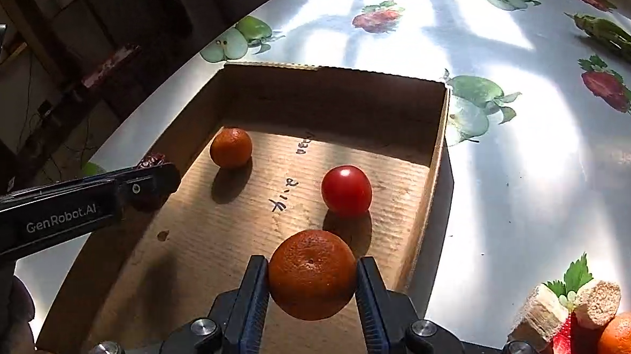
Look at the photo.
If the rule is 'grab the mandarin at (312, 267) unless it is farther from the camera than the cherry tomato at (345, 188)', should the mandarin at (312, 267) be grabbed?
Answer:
yes
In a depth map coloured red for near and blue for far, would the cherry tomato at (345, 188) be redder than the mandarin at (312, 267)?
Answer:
no
